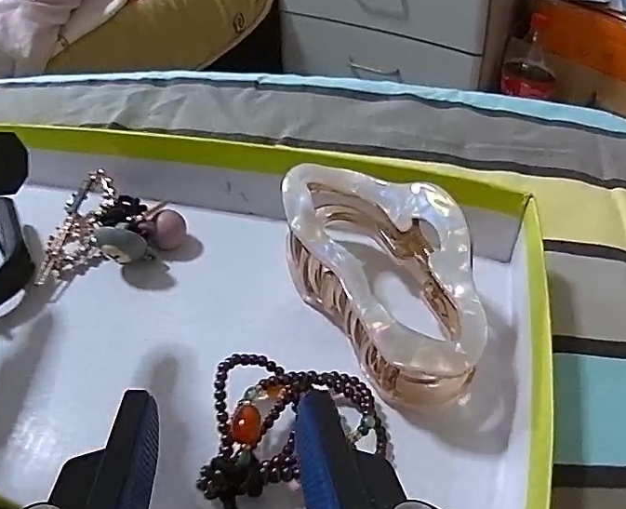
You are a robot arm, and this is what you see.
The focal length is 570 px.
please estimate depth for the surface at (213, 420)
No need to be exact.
Somewhere near 17 cm.
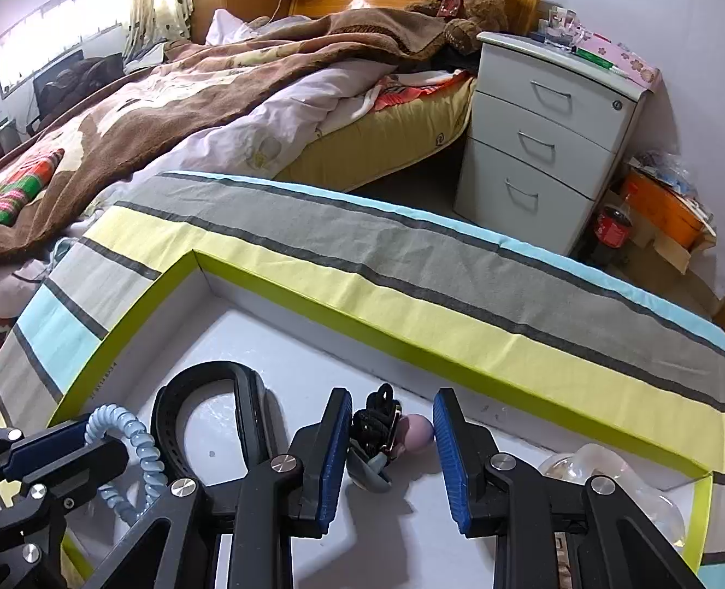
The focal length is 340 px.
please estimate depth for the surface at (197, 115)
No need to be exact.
Somewhere near 54 cm.
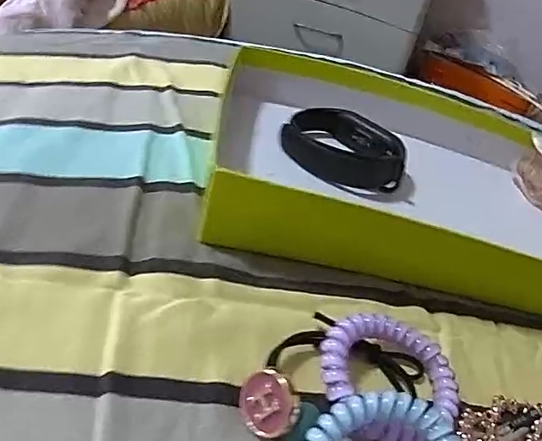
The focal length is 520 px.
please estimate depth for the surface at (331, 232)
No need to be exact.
Somewhere near 20 cm.
